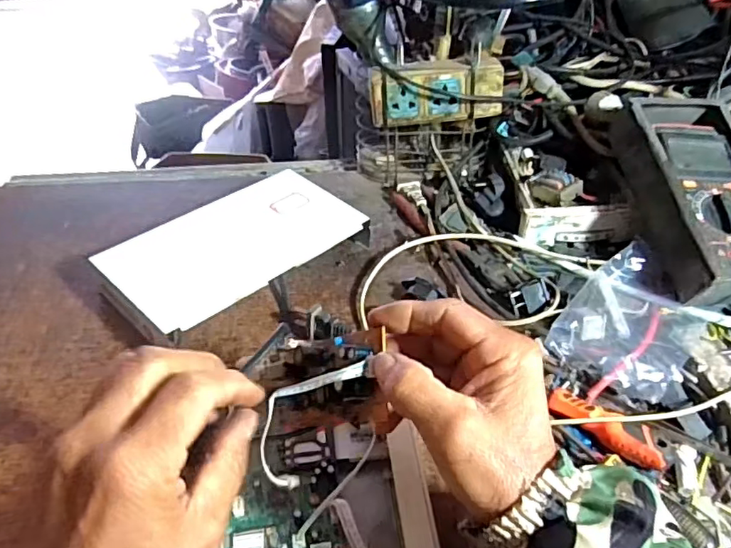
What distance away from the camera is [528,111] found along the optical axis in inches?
26.10

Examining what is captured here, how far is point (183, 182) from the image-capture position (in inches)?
26.80

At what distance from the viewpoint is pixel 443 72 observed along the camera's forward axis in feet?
1.88

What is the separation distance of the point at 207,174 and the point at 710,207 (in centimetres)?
55.5

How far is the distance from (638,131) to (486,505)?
42.2cm

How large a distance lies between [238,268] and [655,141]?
0.40 m

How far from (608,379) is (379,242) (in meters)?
0.27

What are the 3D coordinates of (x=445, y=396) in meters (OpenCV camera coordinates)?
(0.038, 0.059, 0.266)

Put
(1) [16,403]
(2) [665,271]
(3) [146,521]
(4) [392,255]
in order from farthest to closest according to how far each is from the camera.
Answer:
(4) [392,255]
(2) [665,271]
(1) [16,403]
(3) [146,521]

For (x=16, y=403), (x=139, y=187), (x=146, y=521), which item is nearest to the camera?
(x=146, y=521)

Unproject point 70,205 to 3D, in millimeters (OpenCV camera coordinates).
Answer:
(-313, -72, 632)

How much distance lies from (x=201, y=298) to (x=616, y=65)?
0.59 metres

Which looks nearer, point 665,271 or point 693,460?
point 693,460

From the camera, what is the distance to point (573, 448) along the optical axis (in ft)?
1.35

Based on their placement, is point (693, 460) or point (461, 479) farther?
point (693, 460)

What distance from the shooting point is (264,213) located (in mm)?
565

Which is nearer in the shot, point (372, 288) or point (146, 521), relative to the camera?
point (146, 521)

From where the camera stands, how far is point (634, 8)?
0.79m

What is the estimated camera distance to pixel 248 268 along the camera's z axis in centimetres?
50.6

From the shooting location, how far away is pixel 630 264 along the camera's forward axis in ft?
1.66

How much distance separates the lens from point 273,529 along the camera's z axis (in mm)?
359

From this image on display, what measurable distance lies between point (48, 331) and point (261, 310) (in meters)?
0.18

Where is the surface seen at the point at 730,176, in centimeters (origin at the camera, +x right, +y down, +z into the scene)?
(34.4, -9.1, 51.9)
